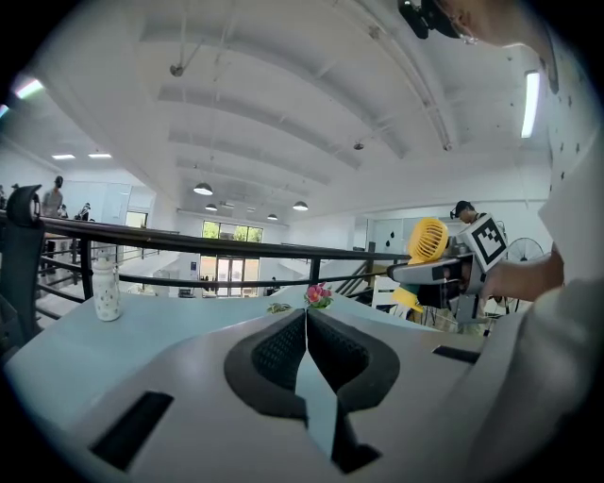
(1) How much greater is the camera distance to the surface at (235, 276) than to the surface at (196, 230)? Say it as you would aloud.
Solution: One hundred twenty-two centimetres
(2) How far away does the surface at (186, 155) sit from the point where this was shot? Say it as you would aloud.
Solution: Three hundred thirty-nine centimetres
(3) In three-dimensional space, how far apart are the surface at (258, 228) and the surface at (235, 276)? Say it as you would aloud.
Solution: Two hundred sixty-seven centimetres
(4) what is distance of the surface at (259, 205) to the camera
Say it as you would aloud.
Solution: Six hundred forty-five centimetres
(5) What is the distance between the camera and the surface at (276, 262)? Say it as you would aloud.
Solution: Seven hundred four centimetres
